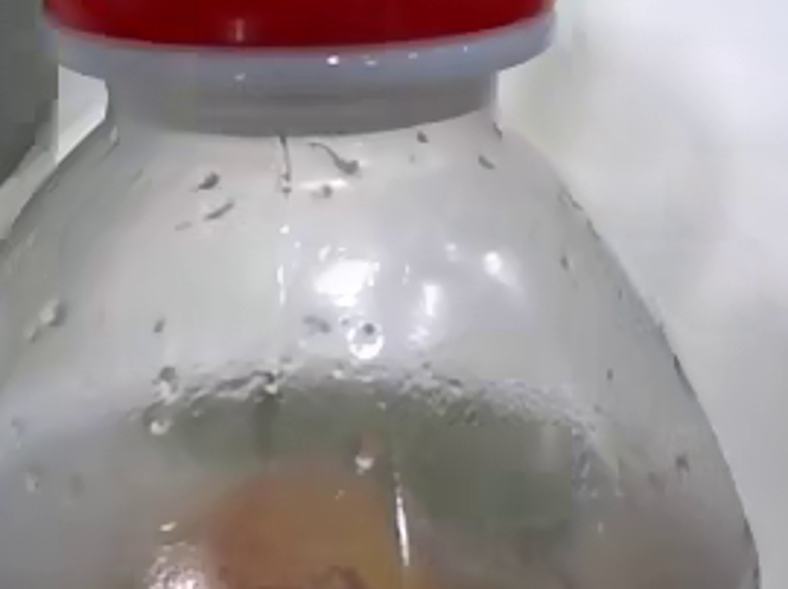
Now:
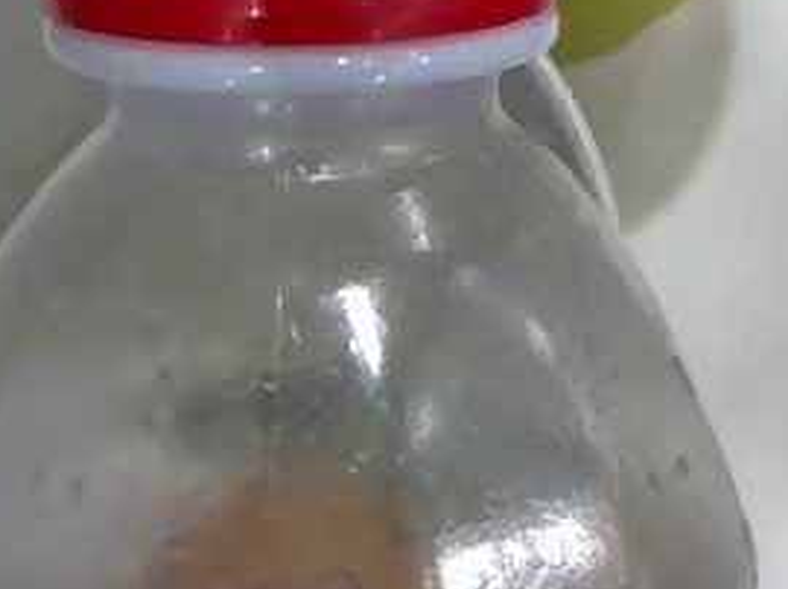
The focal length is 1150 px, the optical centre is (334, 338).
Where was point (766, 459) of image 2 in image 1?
[518, 85]
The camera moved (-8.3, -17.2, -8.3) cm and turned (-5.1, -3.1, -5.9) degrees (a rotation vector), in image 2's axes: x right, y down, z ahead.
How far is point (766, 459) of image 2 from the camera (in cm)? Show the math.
In image 1: (518, 85)
Lens distortion: small
Corrected for the turn = (518, 85) rotated by (5.1, 3.1, 5.9) degrees = (619, -4)
Parallax in y = -4 - 459 = -463 px
Pixels from centre = -4 - 338 = -342 px
Depth = (focal length * move down - pixels from centre * move ahead) / parallax = (1150 * (-17.2) - (-342) * (-8.3)) / (-463) = (-19780 - 2838.6) / (-463) = -22618.6 / (-463) = 48.9 cm
